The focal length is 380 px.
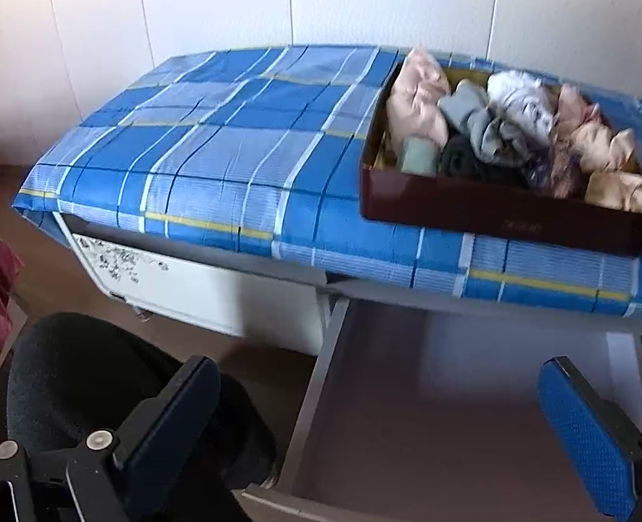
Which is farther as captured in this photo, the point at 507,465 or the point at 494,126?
the point at 507,465

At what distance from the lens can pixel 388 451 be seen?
17.15 inches

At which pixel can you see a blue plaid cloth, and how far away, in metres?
[232,147], 0.429 metres

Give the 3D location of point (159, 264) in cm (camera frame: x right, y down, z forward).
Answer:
(-25.5, 0.7, 56.5)

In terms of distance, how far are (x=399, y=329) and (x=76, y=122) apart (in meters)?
1.22

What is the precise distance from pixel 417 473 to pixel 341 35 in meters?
0.77

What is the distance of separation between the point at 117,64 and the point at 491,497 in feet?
4.07

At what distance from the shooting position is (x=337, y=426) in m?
0.47

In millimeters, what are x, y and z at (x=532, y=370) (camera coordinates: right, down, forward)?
(304, 166, 483)

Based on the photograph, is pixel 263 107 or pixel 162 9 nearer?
pixel 263 107

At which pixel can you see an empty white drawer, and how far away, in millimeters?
(443, 421), 454 millimeters

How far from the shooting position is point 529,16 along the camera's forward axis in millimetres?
527

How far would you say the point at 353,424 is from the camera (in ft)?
1.52

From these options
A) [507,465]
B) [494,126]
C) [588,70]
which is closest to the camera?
[494,126]

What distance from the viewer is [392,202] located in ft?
1.01

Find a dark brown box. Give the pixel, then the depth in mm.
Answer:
(505, 219), 285 mm

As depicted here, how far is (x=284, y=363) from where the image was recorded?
2.348ft

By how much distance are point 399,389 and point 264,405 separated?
0.930ft

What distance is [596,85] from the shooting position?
0.56m

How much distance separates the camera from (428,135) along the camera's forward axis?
0.37 m
